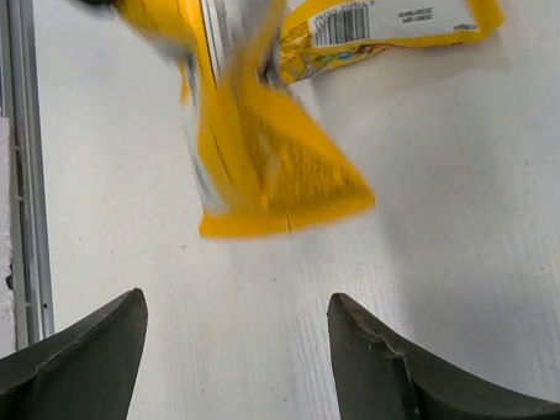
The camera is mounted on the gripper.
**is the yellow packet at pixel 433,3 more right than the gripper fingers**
Yes

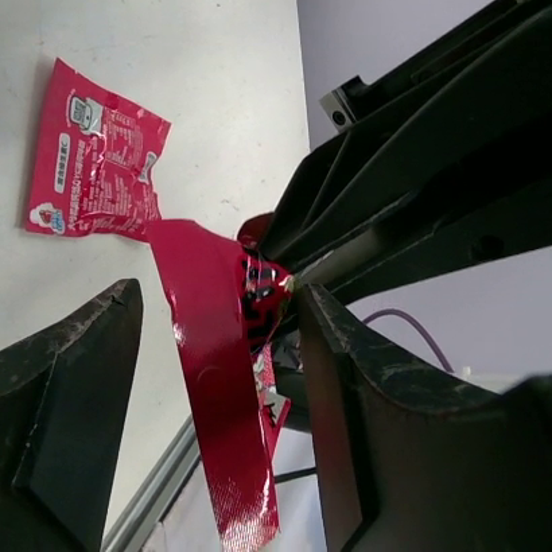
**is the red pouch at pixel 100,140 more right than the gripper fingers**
No

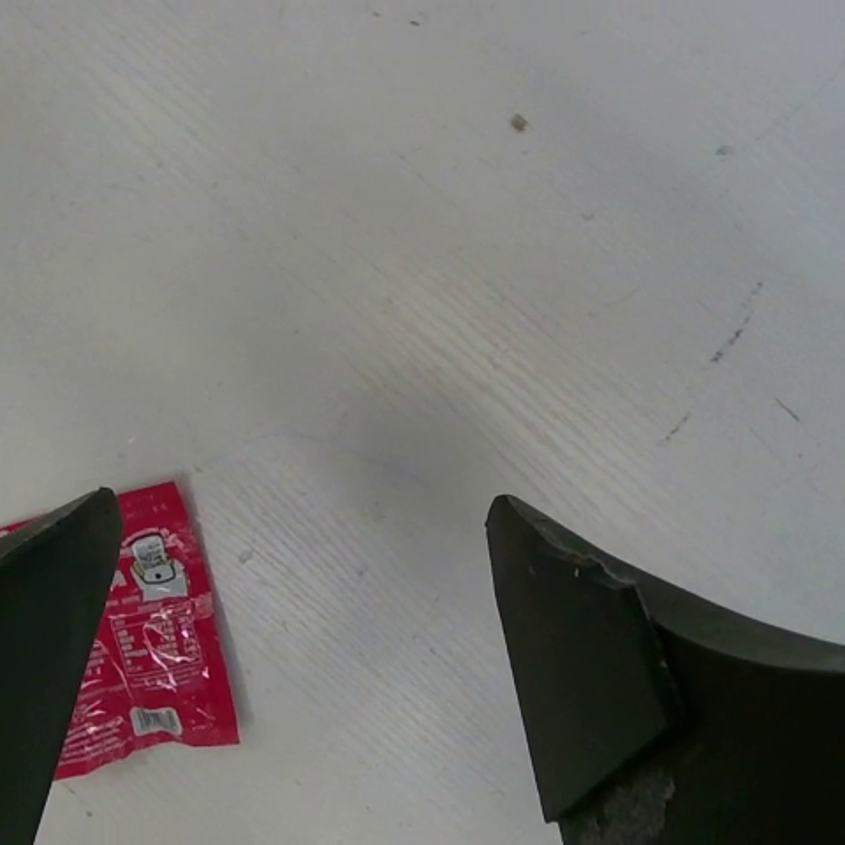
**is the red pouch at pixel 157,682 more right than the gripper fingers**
No

